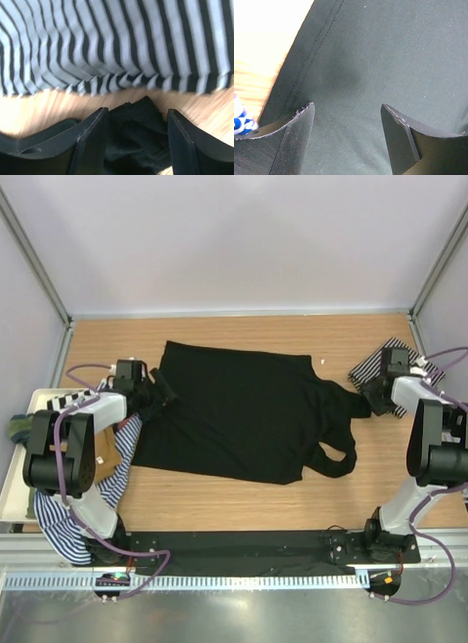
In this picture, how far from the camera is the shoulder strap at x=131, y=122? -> 6.4 in.
